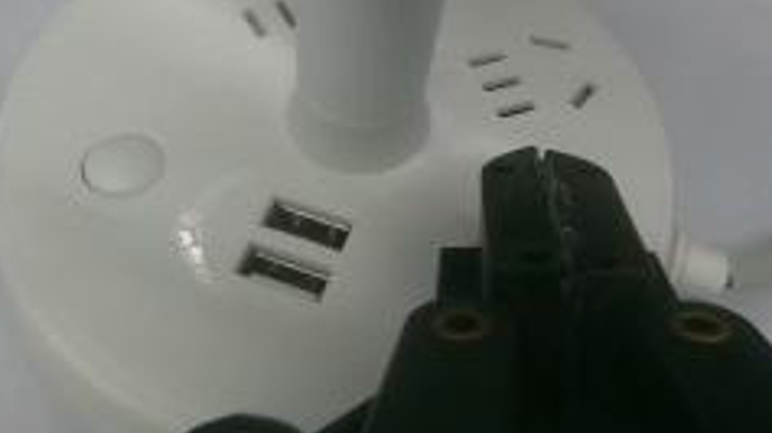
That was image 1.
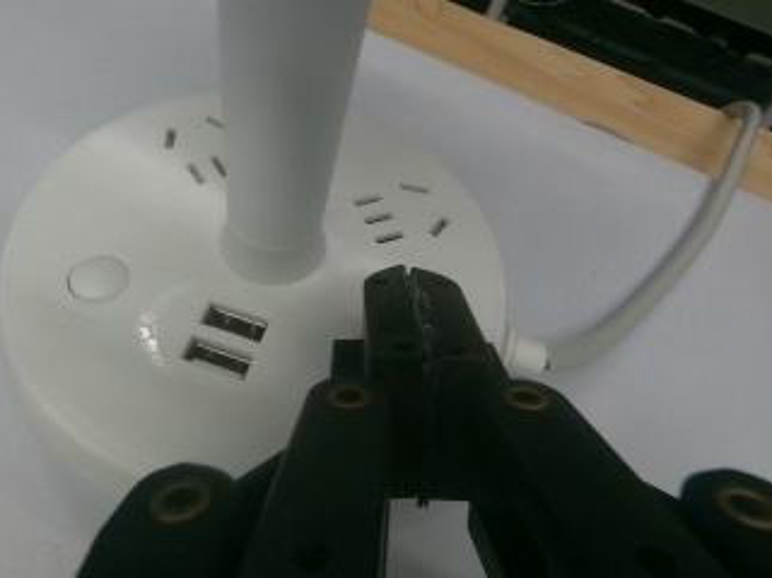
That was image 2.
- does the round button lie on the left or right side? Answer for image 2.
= left
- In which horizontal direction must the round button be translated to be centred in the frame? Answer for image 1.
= right
